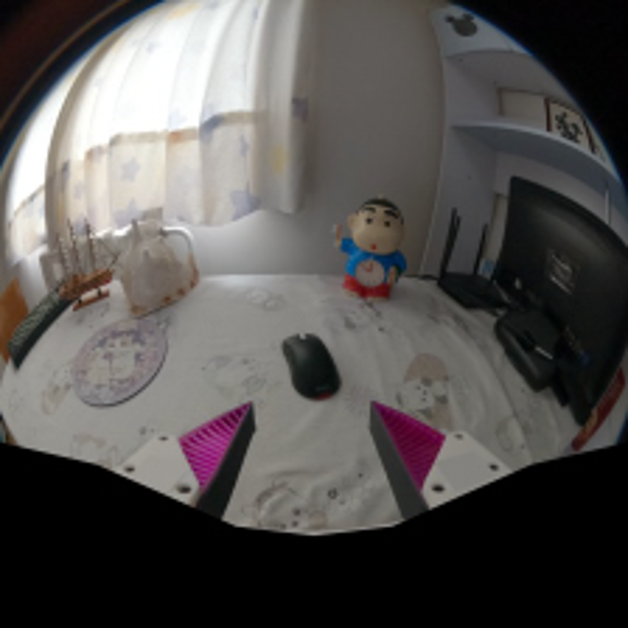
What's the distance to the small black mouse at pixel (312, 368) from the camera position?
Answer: 332 millimetres.
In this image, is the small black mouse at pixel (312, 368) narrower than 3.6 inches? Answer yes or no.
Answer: Yes.
